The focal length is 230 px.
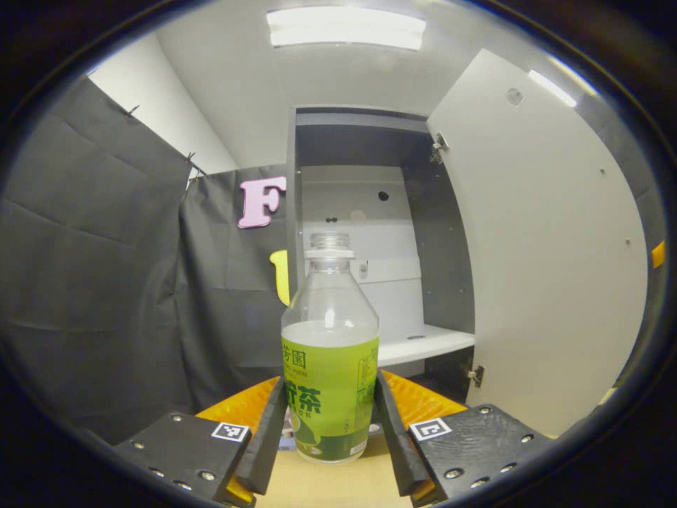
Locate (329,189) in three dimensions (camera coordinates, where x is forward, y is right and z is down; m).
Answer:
(0.743, -0.028, -0.251)

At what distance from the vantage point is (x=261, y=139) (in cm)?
256.5

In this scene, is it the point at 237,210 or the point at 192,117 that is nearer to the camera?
the point at 237,210

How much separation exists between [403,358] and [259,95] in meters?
2.714

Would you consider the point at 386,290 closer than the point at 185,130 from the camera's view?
Yes

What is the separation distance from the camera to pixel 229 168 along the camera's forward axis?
2.705 meters

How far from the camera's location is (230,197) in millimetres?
1179

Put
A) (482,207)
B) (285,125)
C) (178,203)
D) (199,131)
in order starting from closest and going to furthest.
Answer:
(482,207) < (178,203) < (199,131) < (285,125)

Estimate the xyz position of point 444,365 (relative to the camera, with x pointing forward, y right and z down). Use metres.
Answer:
(0.489, 0.291, 0.335)

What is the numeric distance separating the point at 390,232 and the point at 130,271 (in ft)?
3.341

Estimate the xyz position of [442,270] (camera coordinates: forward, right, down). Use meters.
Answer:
(0.558, 0.280, 0.049)

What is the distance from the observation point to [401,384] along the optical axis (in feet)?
0.360

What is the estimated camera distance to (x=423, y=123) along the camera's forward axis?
507 mm

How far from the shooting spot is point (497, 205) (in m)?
0.320

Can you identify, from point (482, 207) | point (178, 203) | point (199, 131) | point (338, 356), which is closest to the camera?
point (338, 356)

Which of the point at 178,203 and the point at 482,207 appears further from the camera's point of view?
the point at 178,203

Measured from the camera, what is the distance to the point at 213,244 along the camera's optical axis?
101.7 cm

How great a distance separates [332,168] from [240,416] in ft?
2.689

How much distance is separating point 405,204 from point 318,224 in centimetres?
31.4

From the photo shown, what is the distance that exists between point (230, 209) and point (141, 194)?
0.526m

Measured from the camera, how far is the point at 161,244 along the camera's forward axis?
84.5cm

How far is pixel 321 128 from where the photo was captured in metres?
0.494

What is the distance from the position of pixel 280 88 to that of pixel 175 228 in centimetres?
197.5
